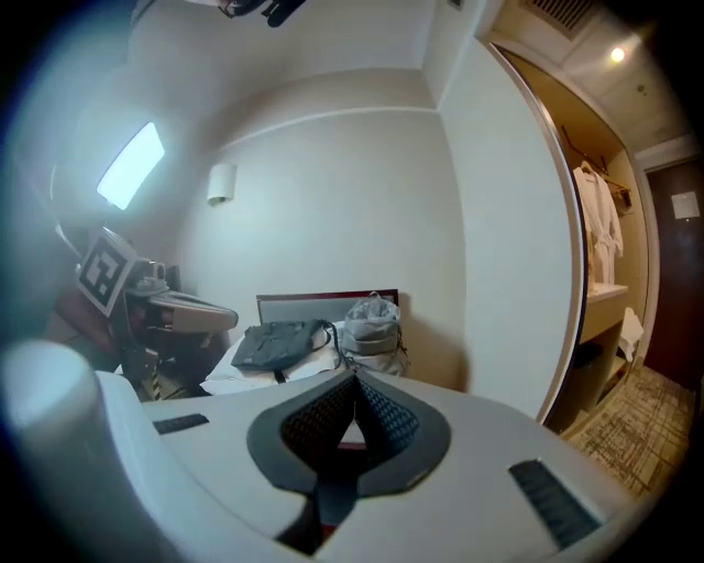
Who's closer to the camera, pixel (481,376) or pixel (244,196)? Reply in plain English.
Of pixel (481,376) and pixel (244,196), the camera is closer to pixel (481,376).
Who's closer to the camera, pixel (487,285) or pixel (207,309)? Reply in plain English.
Of pixel (487,285) and pixel (207,309), the camera is closer to pixel (207,309).
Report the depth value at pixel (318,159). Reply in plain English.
The picture puts pixel (318,159) at a depth of 90.8 cm.
